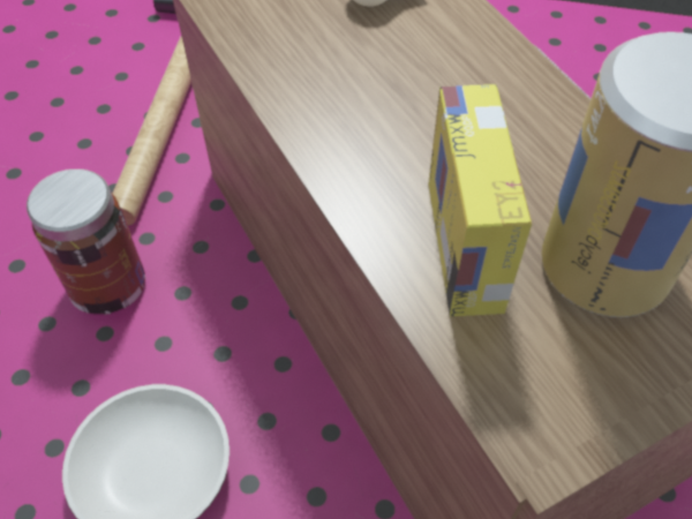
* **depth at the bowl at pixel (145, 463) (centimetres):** 52.6
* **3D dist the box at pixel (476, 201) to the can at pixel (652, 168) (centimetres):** 7.0
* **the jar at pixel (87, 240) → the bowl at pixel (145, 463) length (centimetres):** 15.7
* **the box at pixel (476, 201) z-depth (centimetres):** 32.0
